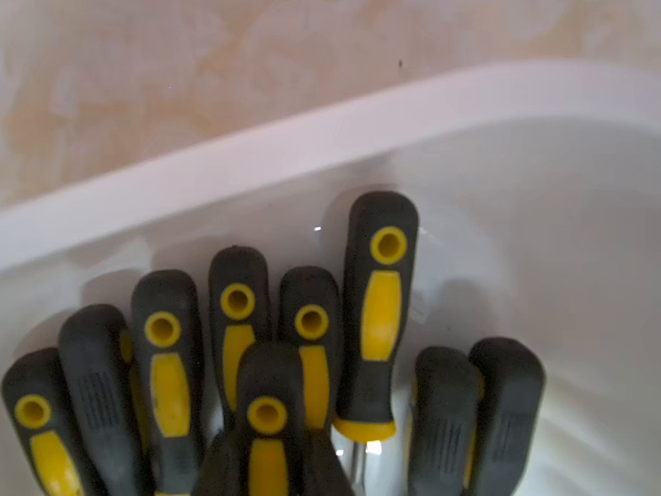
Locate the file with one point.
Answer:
(266, 382)

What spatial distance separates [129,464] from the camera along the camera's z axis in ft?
0.28

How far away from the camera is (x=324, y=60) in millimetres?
103

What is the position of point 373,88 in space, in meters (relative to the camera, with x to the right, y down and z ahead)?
(0.011, -0.041, 0.106)

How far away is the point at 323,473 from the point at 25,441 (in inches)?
2.91

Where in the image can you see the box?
(250, 153)

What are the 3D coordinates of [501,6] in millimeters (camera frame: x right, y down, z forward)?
(45, -61, 111)

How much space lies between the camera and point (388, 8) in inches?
4.13

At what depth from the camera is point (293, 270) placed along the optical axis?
0.10m

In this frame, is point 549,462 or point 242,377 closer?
point 242,377

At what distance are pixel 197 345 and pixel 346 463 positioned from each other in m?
0.06

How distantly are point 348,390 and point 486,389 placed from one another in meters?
0.04

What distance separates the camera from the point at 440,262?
11.2cm

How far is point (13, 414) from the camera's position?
0.255 feet

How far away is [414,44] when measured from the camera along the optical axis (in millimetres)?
107

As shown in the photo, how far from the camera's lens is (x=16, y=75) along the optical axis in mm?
85

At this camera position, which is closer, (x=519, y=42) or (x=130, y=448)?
(x=130, y=448)

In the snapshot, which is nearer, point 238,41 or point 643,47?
point 238,41

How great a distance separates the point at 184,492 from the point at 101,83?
10.4 cm
